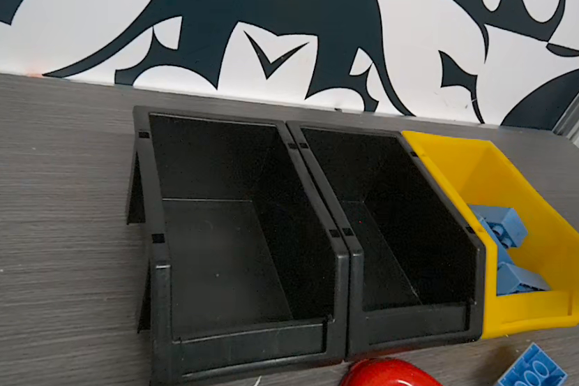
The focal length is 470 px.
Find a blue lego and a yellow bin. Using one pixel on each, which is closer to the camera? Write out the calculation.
Blue lego: pixel (530, 382), depth ≈ 35.0 cm
Yellow bin: pixel (474, 172), depth ≈ 49.9 cm
Depths: 35.0 < 49.9
Closer: blue lego
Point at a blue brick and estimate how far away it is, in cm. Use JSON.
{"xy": [502, 222], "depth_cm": 42.0}
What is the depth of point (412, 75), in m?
0.671
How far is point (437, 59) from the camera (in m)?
0.669
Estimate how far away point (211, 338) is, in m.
0.272
